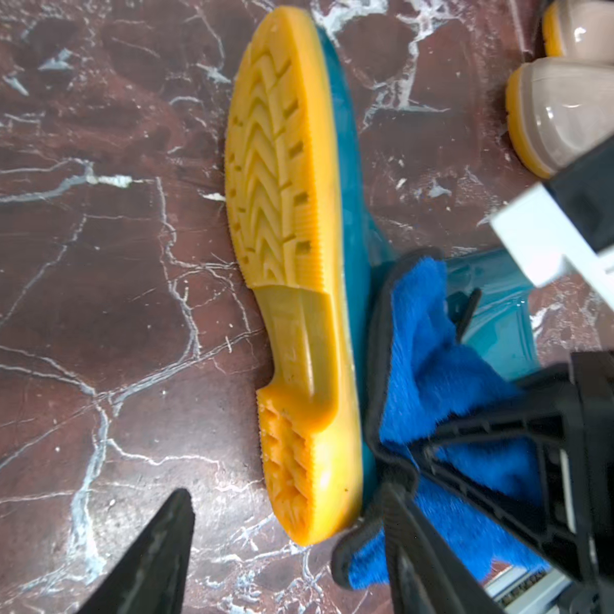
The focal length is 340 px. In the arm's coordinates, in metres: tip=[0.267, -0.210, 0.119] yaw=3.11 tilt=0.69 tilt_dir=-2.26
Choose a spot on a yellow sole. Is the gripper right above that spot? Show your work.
Yellow sole: pixel (282, 156)
Where the gripper would land: (198, 414)
Offset right in the picture: about 0.018 m
Offset up in the picture: about 0.113 m
Picture right, in the arm's axes = (cos(yaw), sin(yaw)) = (cos(3.11), sin(3.11)) = (-1.000, 0.032)
Picture up, in the arm's axes = (-sin(yaw), cos(yaw)) = (-0.032, -1.000)
Move = offset right * picture right + offset up * picture up = 0.018 * (-1.000, 0.032) + 0.113 * (-0.032, -1.000) = (-0.022, -0.112) m
Goal = tip + move = (0.267, -0.210) + (-0.022, -0.112) = (0.245, -0.322) m
Length of the move = sqrt((-0.022)^2 + (-0.112)^2) = 0.114 m
Lined up (within 0.02 m)? 0.114 >= 0.02, so no
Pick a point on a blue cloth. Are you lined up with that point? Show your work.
Blue cloth: pixel (442, 380)
Where the gripper would land: (198, 414)
Offset right in the picture: about 0.091 m
Offset up in the picture: about 0.023 m
Picture right, in the arm's axes = (cos(yaw), sin(yaw)) = (cos(3.11), sin(3.11)) = (-1.000, 0.032)
Picture up, in the arm's axes = (-sin(yaw), cos(yaw)) = (-0.032, -1.000)
Move = offset right * picture right + offset up * picture up = 0.091 * (-1.000, 0.032) + 0.023 * (-0.032, -1.000) = (-0.092, -0.020) m
Goal = tip + move = (0.267, -0.210) + (-0.092, -0.020) = (0.175, -0.230) m
Length of the move = sqrt((-0.092)^2 + (-0.020)^2) = 0.094 m
Lined up (within 0.02 m)? 0.094 >= 0.02, so no
